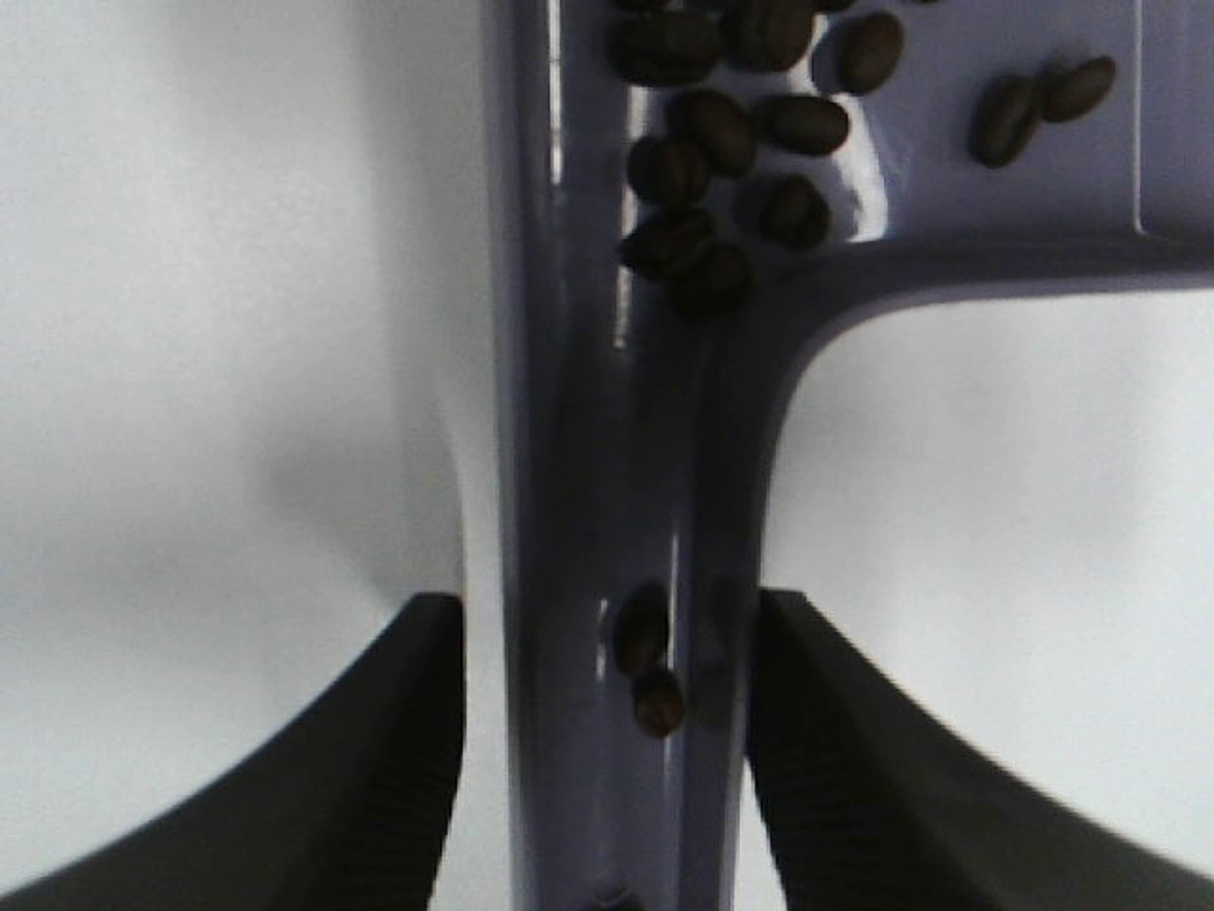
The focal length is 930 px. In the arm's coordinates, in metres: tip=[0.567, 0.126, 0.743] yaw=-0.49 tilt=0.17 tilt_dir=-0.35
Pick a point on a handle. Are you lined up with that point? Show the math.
Handle: pixel (607, 475)
Going straight down, the gripper lands at: (586, 608)
Error right in the picture ≈ 0.002 m
Error up in the picture ≈ 0.019 m
Picture right, in the arm's axes = (cos(yaw), sin(yaw)) = (cos(-0.49), sin(-0.49)) = (0.882, -0.471)
Picture up, in the arm's axes = (-sin(yaw), cos(yaw)) = (0.471, 0.882)
Move = error right * picture right + error up * picture up = 0.002 * (0.882, -0.471) + 0.019 * (0.471, 0.882) = (0.011, 0.016) m
New position = tip + move = (0.567, 0.126) + (0.011, 0.016) = (0.578, 0.142) m
Distance to move = sqrt(0.011^2 + 0.016^2) = 0.019 m
Lined up (within 0.02 m)? 0.019 < 0.02, so yes
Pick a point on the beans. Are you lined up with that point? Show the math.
Beans: pixel (731, 135)
Going straight down, the gripper lands at: (586, 608)
Error right in the picture ≈ 0.016 m
Error up in the picture ≈ 0.064 m
Picture right, in the arm's axes = (cos(yaw), sin(yaw)) = (cos(-0.49), sin(-0.49)) = (0.882, -0.471)
Picture up, in the arm's axes = (-sin(yaw), cos(yaw)) = (0.471, 0.882)
Move = error right * picture right + error up * picture up = 0.016 * (0.882, -0.471) + 0.064 * (0.471, 0.882) = (0.044, 0.049) m
New position = tip + move = (0.567, 0.126) + (0.044, 0.049) = (0.611, 0.175) m
Distance to move = sqrt(0.044^2 + 0.049^2) = 0.066 m
Lined up (within 0.02 m)? 0.066 >= 0.02, so no
